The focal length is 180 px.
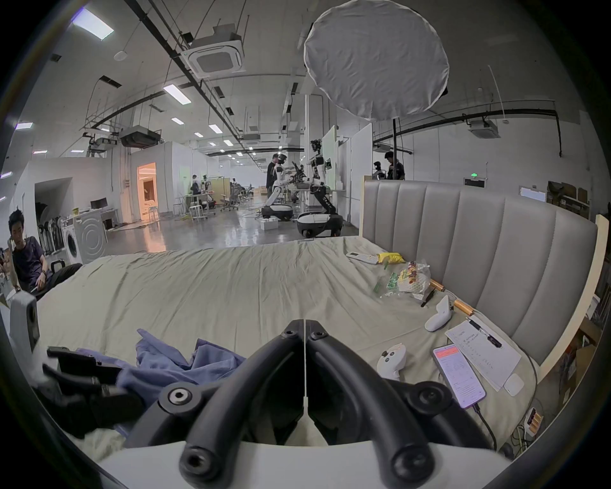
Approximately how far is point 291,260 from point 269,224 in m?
2.72

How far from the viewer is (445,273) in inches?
19.46

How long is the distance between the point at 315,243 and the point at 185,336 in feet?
2.60

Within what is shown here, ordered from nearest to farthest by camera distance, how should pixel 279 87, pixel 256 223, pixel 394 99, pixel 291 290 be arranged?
pixel 291 290, pixel 394 99, pixel 256 223, pixel 279 87

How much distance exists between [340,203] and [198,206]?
389.0 cm

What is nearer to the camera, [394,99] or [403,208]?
[403,208]

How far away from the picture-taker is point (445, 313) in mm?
355

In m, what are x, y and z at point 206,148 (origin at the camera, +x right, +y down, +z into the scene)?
(-4.302, -4.159, 6.331)

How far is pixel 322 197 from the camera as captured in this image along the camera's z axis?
107.34 inches

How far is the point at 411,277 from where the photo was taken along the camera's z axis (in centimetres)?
48.8

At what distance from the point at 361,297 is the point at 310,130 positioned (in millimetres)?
6158

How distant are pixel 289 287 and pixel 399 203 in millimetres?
581

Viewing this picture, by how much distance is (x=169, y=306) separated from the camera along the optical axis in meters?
0.43

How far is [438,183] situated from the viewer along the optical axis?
51.0 cm

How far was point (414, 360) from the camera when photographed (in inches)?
10.95

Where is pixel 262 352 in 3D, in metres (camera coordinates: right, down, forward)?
(-0.020, 0.050, 0.072)

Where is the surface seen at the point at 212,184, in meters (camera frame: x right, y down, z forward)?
(-3.555, -2.272, 6.022)

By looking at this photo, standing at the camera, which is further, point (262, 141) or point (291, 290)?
point (262, 141)

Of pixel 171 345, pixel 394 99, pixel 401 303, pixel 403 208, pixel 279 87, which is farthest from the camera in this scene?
pixel 279 87

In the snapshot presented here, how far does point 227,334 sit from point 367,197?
0.95 meters

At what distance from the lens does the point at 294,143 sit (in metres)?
6.85

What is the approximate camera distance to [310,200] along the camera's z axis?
4.72 meters
